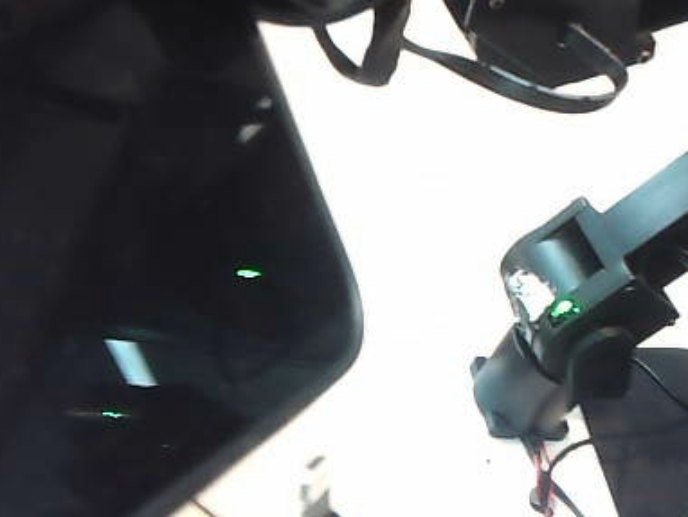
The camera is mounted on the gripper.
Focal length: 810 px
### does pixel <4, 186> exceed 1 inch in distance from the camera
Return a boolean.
true

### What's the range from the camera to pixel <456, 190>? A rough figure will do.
Maybe 27 inches.

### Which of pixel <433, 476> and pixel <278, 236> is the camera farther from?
It would be pixel <433, 476>.

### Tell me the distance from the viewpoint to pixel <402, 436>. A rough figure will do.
Estimated at 19 inches.

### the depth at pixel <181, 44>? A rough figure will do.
4 inches or so.

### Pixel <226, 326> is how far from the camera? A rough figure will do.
About 4 inches from the camera.

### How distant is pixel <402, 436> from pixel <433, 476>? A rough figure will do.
I get 1 inch.

